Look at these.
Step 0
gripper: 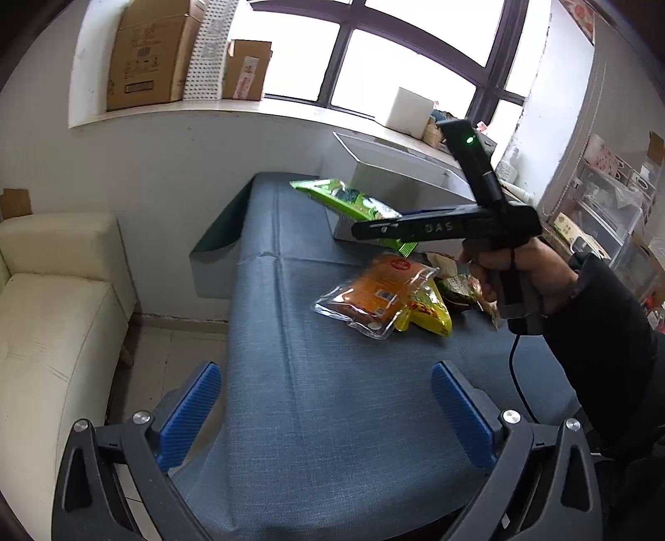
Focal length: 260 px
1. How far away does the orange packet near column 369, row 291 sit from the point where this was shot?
266 millimetres
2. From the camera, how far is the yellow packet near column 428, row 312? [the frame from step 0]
266 millimetres
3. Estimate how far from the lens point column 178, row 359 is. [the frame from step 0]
753 millimetres
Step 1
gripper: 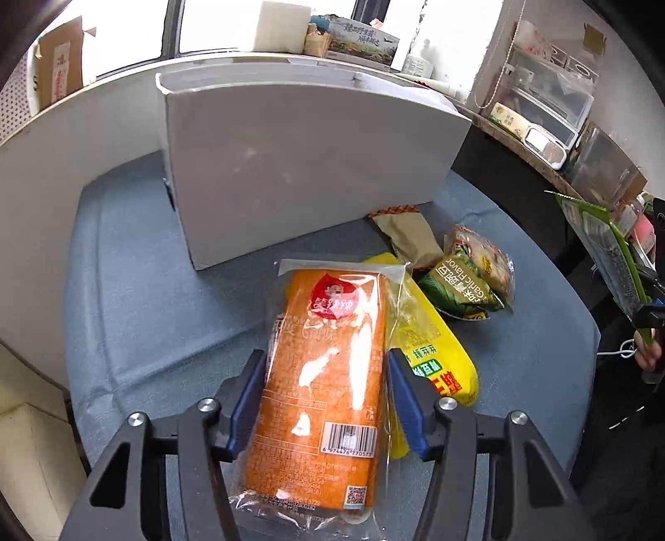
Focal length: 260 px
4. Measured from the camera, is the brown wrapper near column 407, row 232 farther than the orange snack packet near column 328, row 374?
yes
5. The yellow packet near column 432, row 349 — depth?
145 millimetres
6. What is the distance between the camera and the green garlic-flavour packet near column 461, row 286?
166 millimetres
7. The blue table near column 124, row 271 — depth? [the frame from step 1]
148 millimetres
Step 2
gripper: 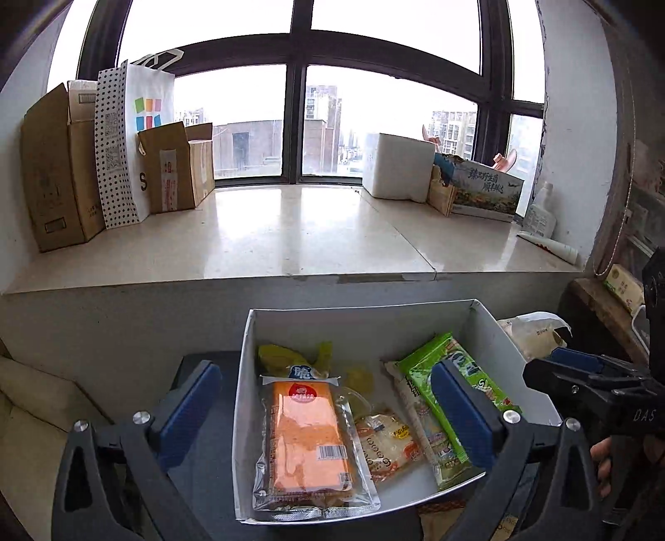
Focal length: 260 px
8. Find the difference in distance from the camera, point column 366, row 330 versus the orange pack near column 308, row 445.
120 millimetres
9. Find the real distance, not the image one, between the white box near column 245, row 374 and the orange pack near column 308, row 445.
80 millimetres
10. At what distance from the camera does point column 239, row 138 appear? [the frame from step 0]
439 millimetres
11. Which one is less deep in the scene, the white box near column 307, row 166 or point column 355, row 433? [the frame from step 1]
point column 355, row 433
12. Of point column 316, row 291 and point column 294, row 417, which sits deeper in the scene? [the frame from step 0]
point column 316, row 291
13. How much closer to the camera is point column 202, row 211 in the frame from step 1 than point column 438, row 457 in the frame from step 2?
74 millimetres
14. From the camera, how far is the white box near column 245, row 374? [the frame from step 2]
203 millimetres
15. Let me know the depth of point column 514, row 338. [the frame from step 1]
187 millimetres
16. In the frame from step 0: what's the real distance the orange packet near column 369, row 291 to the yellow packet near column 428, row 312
72 millimetres
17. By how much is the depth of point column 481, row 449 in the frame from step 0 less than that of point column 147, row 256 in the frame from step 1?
99 millimetres
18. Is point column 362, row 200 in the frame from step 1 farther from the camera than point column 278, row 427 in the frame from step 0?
yes
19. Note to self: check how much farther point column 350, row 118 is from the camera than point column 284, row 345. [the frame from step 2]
399 millimetres
